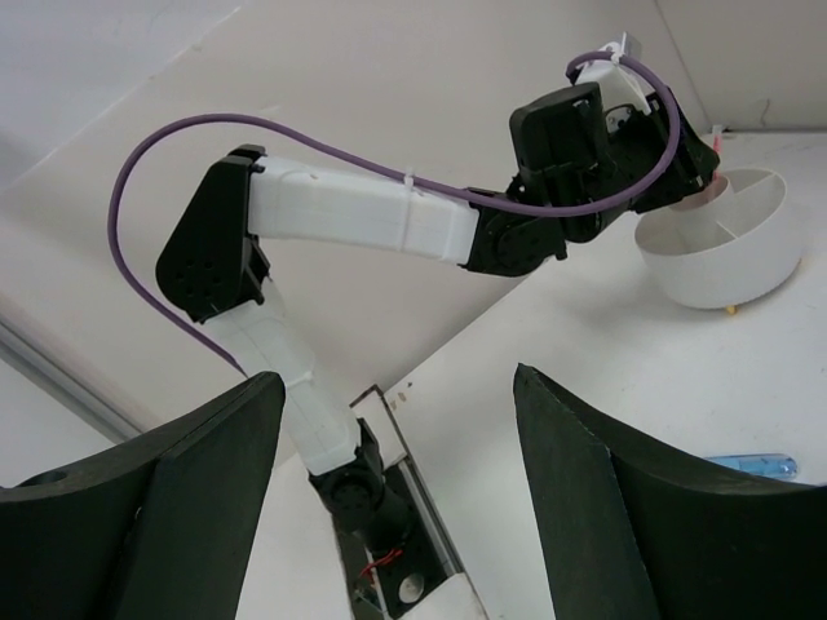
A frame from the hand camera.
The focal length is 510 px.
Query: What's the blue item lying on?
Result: It's lying on the white table surface.
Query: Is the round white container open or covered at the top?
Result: It's open at the top, with dividers visible inside.
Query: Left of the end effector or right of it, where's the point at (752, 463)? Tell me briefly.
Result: Right, as far as I can tell.
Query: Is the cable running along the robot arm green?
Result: No, it's purple.
